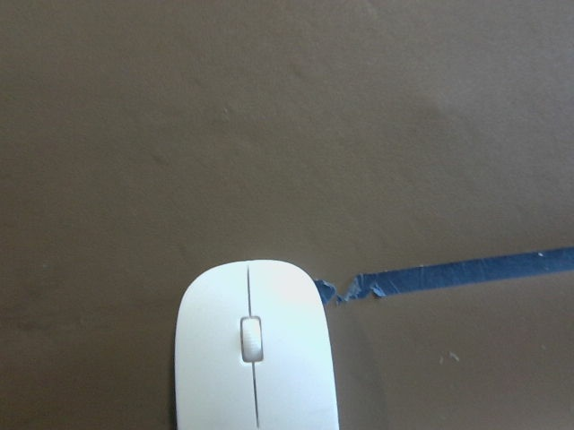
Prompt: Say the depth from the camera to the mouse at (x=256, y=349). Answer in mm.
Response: 149

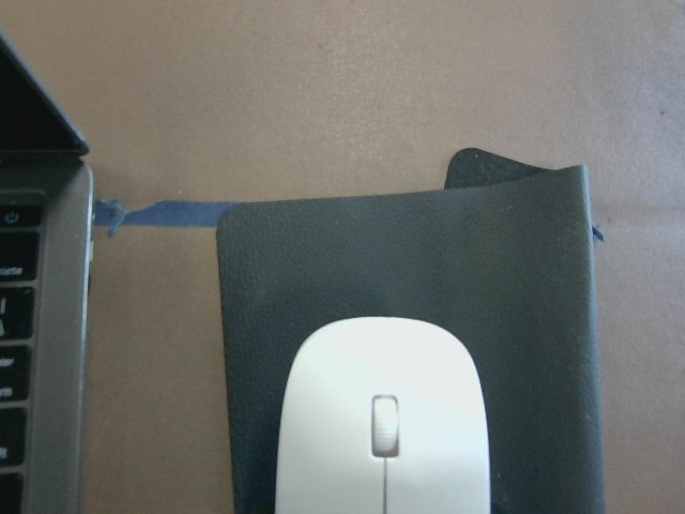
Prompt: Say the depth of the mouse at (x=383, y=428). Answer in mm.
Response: 126

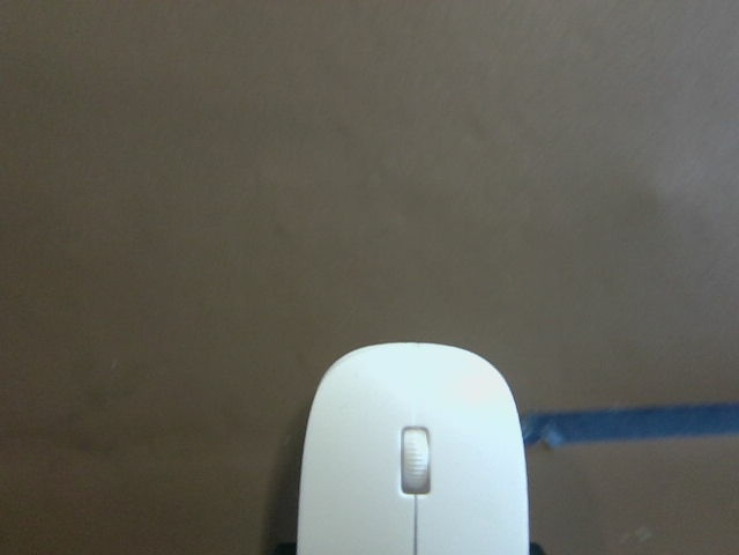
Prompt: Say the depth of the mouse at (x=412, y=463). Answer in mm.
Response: 123

